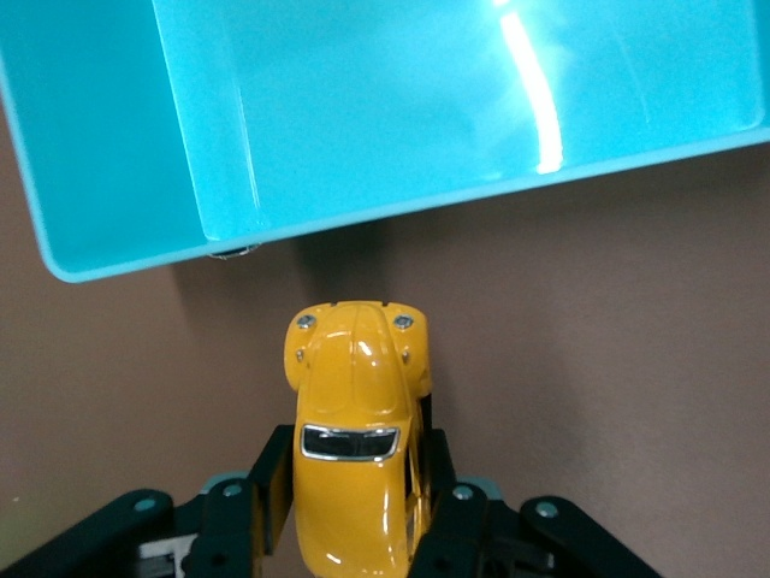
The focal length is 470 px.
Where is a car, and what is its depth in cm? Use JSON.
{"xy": [356, 444], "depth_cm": 13.3}
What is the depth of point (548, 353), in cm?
25.0
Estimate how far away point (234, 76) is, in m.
0.269
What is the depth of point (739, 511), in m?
0.240
